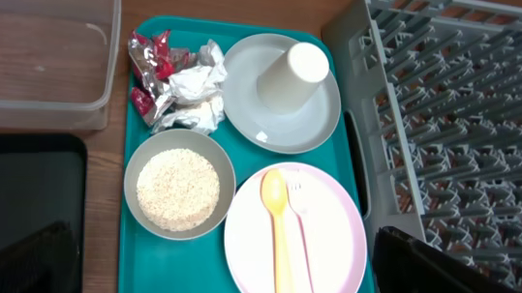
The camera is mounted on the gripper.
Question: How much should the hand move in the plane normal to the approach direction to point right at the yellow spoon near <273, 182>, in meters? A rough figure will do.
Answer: right: 0.06m, then down: 0.17m

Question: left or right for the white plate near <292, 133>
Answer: right

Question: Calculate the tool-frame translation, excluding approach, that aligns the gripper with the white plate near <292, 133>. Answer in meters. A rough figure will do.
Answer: right: 0.09m, then down: 0.13m

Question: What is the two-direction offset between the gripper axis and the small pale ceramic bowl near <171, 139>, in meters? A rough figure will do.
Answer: left: 0.06m, then down: 0.10m

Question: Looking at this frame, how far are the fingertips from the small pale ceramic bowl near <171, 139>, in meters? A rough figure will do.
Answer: 0.28m

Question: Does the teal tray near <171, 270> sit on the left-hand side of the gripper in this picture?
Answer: yes

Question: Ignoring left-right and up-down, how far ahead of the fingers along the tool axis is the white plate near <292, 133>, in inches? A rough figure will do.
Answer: 13in

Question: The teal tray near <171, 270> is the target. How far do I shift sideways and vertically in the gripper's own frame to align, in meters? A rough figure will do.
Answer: left: 0.06m, then down: 0.23m

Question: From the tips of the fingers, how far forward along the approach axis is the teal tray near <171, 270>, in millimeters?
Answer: 173mm

